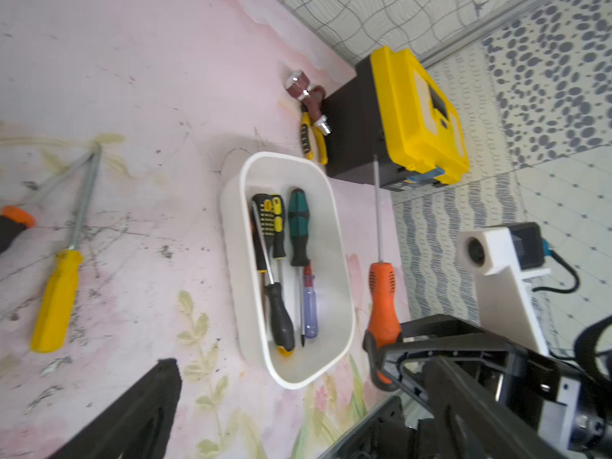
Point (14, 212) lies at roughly eighteen centimetres from the camera.
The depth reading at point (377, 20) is fifty-nine centimetres.
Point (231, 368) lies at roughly thirty centimetres from the camera.
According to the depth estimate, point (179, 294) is twenty-seven centimetres from the camera.
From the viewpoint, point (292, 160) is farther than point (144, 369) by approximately ten centimetres.
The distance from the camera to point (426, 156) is forty-five centimetres.
